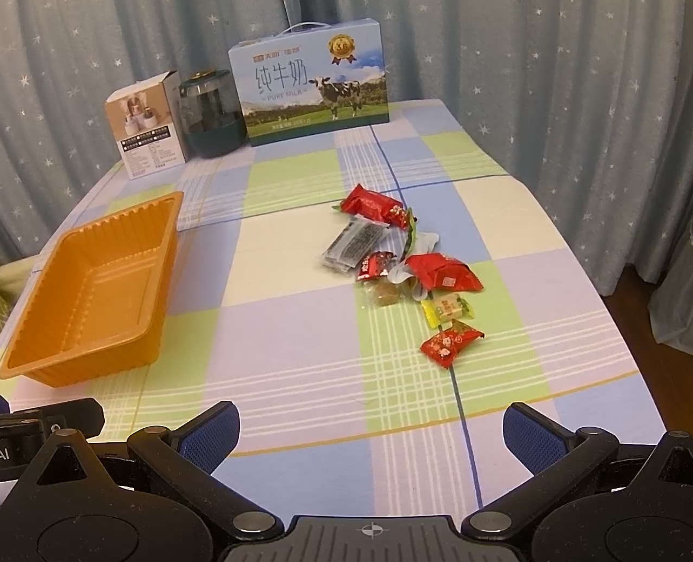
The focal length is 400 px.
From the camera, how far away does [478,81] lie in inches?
34.59

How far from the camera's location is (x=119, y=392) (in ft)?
1.168

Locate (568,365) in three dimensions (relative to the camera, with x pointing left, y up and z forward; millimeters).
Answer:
(-190, -70, 305)

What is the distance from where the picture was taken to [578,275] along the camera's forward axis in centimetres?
38.0

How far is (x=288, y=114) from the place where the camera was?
721 mm

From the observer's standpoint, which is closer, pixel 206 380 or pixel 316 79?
pixel 206 380

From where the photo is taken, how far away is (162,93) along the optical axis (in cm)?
66.1

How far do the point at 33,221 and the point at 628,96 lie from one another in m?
1.866

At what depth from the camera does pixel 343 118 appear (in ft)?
2.413

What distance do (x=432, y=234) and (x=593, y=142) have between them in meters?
0.921

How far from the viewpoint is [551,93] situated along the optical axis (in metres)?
0.947

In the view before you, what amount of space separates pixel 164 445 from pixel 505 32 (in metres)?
1.032

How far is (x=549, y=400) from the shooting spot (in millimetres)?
285

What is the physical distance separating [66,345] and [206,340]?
0.701 feet

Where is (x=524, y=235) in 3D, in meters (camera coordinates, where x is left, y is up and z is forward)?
(-0.206, 0.056, 0.440)

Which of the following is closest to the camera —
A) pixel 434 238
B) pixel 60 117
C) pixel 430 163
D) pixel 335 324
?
pixel 335 324

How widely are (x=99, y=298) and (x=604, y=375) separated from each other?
587mm

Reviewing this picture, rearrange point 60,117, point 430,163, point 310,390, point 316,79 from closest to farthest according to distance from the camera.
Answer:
1. point 310,390
2. point 430,163
3. point 316,79
4. point 60,117

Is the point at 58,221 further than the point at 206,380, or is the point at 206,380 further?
the point at 58,221

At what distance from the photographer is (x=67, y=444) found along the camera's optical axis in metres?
0.069

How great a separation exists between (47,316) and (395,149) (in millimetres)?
578

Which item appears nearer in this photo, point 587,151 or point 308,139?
point 308,139

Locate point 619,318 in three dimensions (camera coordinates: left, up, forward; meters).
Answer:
(-0.991, -0.122, 1.230)
